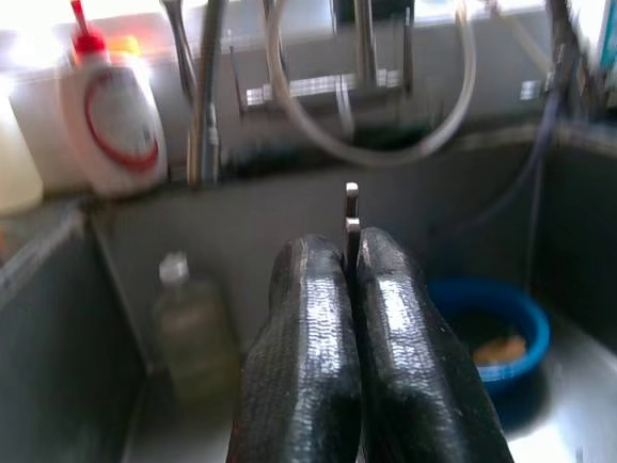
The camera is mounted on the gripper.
Q: If I drew a straight line from the surface at x=117, y=184 to the point at x=351, y=207, how long would it be? Reply in plain English.
A: About 0.41 metres apart.
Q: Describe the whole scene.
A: Two dark, shiny gripper fingers reach into a large grey metal sink, with a thin metal piece showing between their tips. A clear bottle stands in the sink on the left and a round blue container sits on the right. Behind the sink are a white bottle with a red top, some metal pipes and a looped pale hose, all rather blurry.
Q: What's the distance to the surface at x=117, y=184 from the camera position? Reply in plain English.
A: Around 0.45 metres.
Q: Can you estimate how far the surface at x=74, y=462 is from the surface at x=137, y=329? Reply in plain English.
A: That's roughly 0.18 metres.
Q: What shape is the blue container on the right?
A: It is round, with an open top.
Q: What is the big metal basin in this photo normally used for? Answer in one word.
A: Washing
